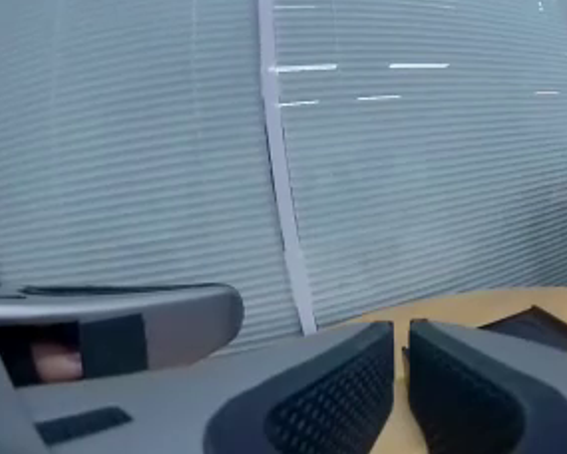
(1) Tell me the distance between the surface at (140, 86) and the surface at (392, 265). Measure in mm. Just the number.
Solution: 735
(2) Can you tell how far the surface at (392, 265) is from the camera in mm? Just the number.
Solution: 725
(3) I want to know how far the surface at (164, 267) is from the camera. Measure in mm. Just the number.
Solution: 727
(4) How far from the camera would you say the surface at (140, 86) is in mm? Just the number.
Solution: 672
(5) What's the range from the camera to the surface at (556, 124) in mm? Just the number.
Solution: 652
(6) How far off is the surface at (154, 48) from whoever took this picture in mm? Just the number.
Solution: 658
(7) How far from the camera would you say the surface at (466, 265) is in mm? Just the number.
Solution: 725
